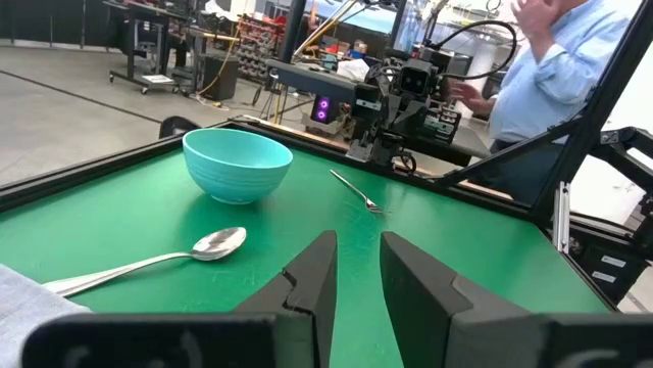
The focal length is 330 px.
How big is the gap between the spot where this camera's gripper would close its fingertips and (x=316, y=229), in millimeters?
364

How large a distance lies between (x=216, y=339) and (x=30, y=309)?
1.037ft

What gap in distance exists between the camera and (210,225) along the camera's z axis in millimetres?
419

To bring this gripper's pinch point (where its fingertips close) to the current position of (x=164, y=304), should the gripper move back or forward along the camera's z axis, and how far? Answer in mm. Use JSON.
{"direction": "forward", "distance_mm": 181}

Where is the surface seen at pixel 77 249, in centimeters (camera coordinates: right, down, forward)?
(-24.7, 6.1, 32.0)

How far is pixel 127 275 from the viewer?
1.027 feet

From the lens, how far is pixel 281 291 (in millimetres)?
66

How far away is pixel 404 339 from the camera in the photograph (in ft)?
0.265

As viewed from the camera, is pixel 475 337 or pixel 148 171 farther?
pixel 148 171

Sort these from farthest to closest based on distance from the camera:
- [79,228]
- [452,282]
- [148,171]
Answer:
[148,171] → [79,228] → [452,282]

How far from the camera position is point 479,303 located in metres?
0.061

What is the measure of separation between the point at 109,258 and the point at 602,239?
35.04 inches

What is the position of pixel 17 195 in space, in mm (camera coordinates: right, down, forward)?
(-354, 10, 371)

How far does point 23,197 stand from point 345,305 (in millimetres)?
387

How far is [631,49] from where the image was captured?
61.5cm

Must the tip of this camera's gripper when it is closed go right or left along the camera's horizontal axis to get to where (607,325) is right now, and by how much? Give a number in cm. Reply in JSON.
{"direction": "right", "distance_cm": 1.9}

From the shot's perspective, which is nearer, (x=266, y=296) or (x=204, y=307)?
(x=266, y=296)

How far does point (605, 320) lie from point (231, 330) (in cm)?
4.0

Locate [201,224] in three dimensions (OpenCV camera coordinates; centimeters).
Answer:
(-16.1, 4.7, 41.5)

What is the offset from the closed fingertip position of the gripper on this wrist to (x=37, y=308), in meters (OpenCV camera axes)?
(-0.236, 0.074, 0.144)

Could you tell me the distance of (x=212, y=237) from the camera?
0.386 metres

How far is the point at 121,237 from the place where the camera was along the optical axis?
1.152 ft

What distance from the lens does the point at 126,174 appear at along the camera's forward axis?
47.5 centimetres

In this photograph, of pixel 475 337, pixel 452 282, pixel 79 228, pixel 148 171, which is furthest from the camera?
pixel 148 171

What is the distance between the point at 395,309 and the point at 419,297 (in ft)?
0.063

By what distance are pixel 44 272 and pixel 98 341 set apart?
351 millimetres

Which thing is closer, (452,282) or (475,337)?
(475,337)
